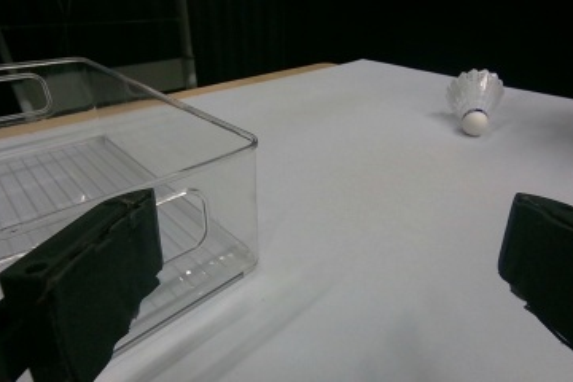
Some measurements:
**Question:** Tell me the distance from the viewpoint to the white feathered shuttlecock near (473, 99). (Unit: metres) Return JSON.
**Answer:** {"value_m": 0.392}

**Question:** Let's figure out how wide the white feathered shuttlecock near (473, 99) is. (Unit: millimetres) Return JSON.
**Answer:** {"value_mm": 58}

